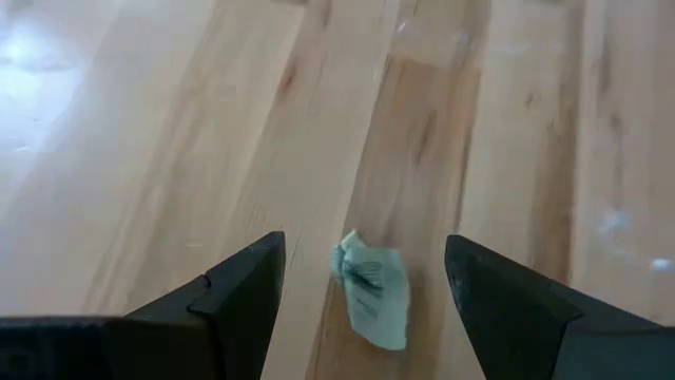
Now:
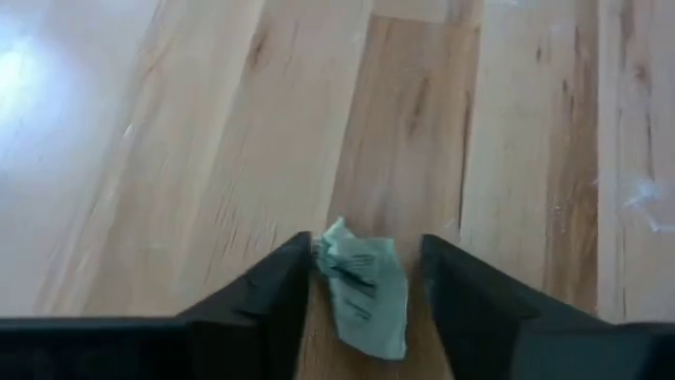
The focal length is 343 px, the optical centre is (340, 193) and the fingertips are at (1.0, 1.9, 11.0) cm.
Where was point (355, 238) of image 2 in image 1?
[366, 247]
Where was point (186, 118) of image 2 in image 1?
[224, 136]
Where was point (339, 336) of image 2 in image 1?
[351, 328]
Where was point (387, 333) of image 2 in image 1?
[391, 328]
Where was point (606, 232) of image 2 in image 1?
[579, 255]
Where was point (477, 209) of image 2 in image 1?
[471, 230]
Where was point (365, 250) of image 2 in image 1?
[374, 258]
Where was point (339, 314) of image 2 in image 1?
[352, 310]
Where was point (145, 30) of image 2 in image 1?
[189, 58]
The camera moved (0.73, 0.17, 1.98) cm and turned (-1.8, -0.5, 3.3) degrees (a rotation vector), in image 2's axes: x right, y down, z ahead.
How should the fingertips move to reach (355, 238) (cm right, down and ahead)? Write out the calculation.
In image 1: (366, 247)
Lens distortion: small
Corrected for the turn = (366, 247) rotated by (1.8, 0.5, -3.3) degrees = (372, 234)
Disparity in x = 372 - 355 = 17 px
Pixels from centre = 372 - 340 = 32 px
Depth = (focal length × move right - pixels from centre × move ahead) / disparity = (343 × 0.73 - 32 × 1.98) / 17 = (250.39 - 63.36) / 17 = 187.03 / 17 = 11.0 cm
Right of the camera = (x - centre x) × depth / focal length = (355 - 340) × 11.0 / 343 = 0.5 cm
Down from the camera = (y - centre y) × depth / focal length = (238 - 193) × 11.0 / 343 = 1.4 cm
Offset = (right, down, depth) - fingertips = (0.5, 1.4, 11.0) - (1.0, 1.9, 11.0) = (-0.5, -0.5, 0.0) cm
Between the fingers? yes
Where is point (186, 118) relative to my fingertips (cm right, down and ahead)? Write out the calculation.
In image 1: (224, 136)
Lens distortion: small
Corrected for the turn = (224, 136) rotated by (1.8, 0.5, -3.3) degrees = (223, 132)
Disparity in x = 223 - 186 = 37 px
Pixels from centre = 223 - 340 = -117 px
Depth = (focal length × move right - pixels from centre × move ahead) / disparity = (343 × 0.73 - (-117) × 1.98) / 37 = (250.39 - (-231.66)) / 37 = 482.05 / 37 = 13.0 cm
Right of the camera = (x - centre x) × depth / focal length = (186 - 340) × 13.0 / 343 = -5.8 cm
Down from the camera = (y - centre y) × depth / focal length = (118 - 193) × 13.0 / 343 = -2.8 cm
Offset = (right, down, depth) - fingertips = (-5.8, -2.8, 13.0) - (1.0, 1.9, 11.0) = (-6.8, -4.7, 2.0) cm
Between the fingers? no
